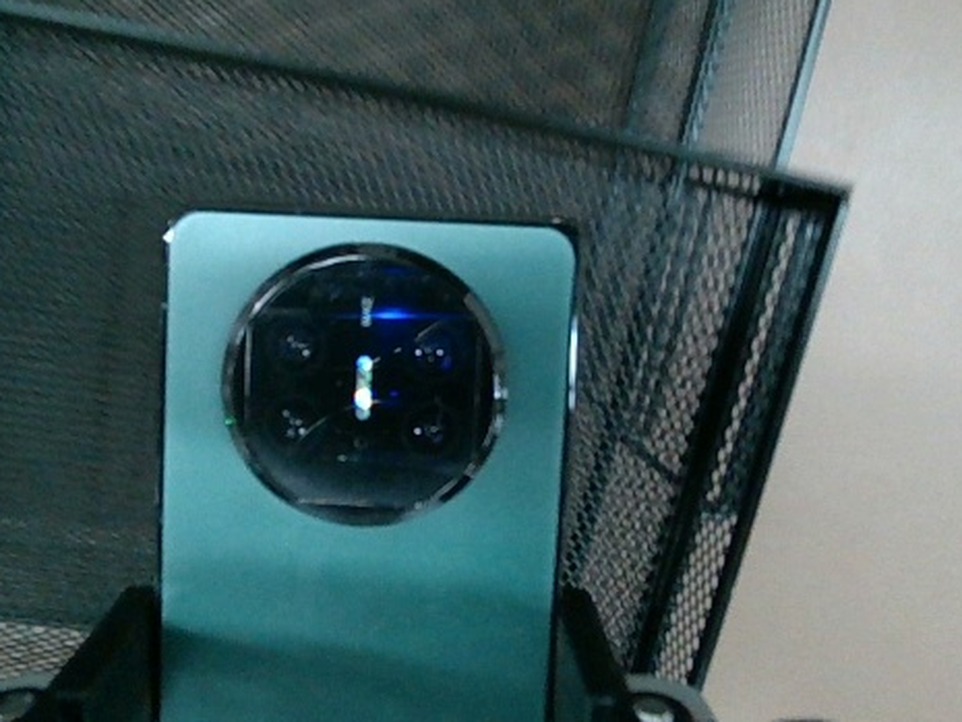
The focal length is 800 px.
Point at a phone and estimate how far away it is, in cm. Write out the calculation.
Pixel: (371, 369)
Opposite edges: (161, 516), (556, 523)
Size in pixels = √((556 − 161)² + (523 − 516)²) = 395 px
Actual size ≈ 6.9 cm
Depth = focal length × actual size ÷ size in pixels = 800 × 6.9 ÷ 395 = 14.0 cm
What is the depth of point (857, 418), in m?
0.359
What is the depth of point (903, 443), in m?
0.364
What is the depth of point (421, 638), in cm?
14.0
